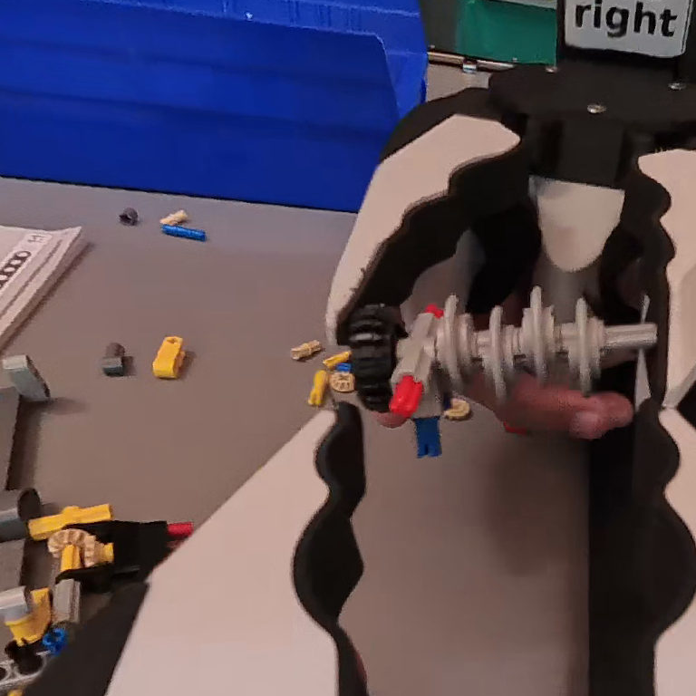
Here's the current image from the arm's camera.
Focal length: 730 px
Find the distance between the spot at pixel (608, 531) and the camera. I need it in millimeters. Roughly 233 mm
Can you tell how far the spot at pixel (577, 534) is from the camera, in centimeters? Roughly 25.3 cm
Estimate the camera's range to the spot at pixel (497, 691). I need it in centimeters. Roughly 19.9 cm
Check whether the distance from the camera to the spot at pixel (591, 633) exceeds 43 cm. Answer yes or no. No
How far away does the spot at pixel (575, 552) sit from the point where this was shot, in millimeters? Roughly 245 mm
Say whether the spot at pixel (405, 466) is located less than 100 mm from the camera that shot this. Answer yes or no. No
